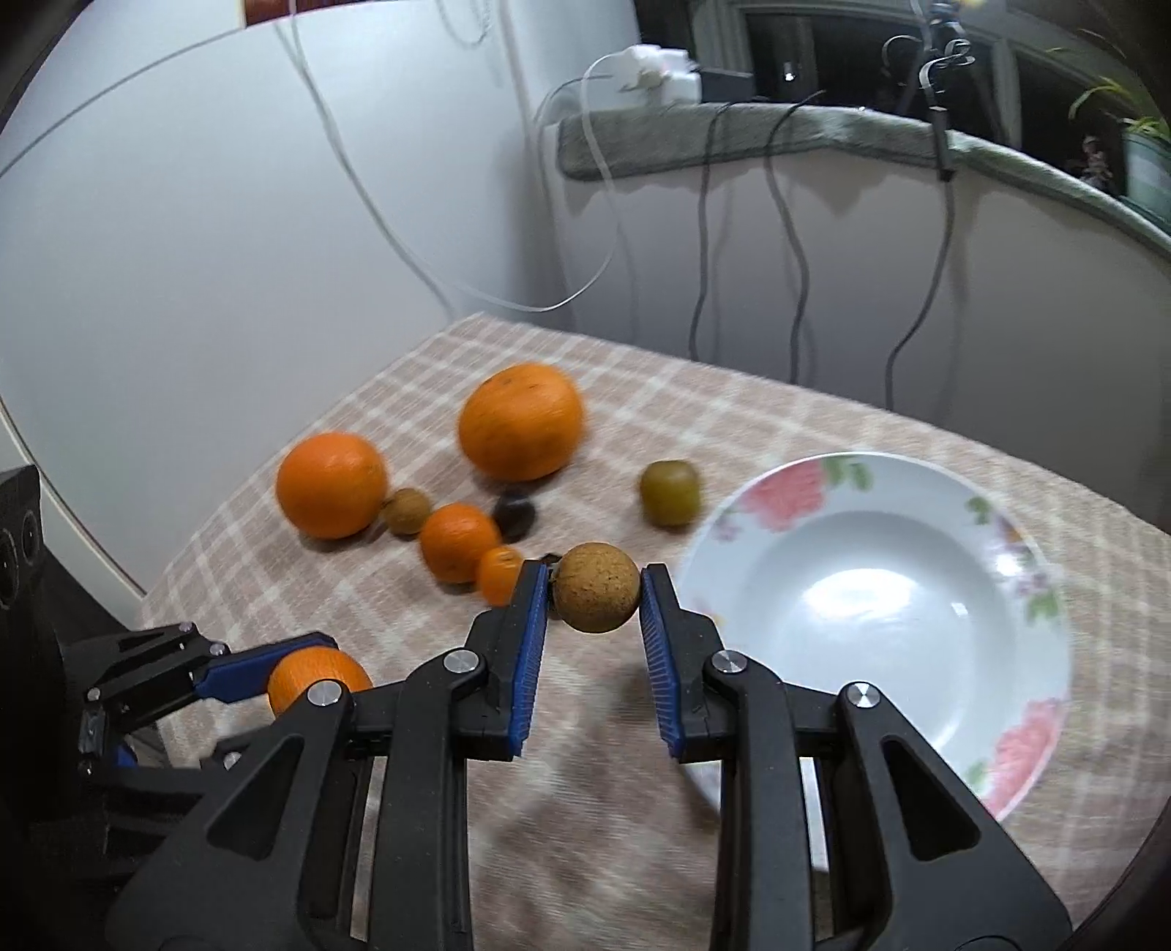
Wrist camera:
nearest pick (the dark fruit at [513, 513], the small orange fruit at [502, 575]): small orange fruit
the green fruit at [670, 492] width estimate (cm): 3
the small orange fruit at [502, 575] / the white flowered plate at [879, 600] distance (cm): 16
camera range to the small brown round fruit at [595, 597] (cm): 11
